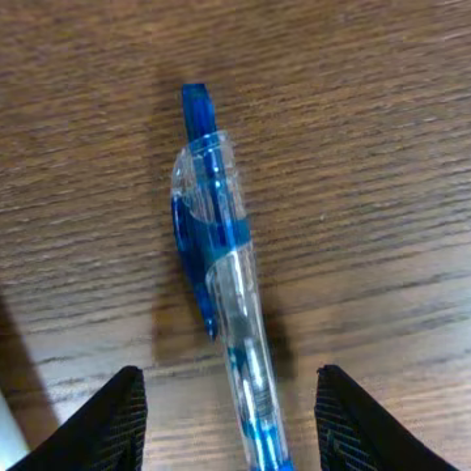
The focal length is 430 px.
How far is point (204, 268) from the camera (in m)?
0.09
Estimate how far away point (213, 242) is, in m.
0.09
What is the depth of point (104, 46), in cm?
8.8
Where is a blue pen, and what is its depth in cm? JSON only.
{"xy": [207, 207], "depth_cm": 8.5}
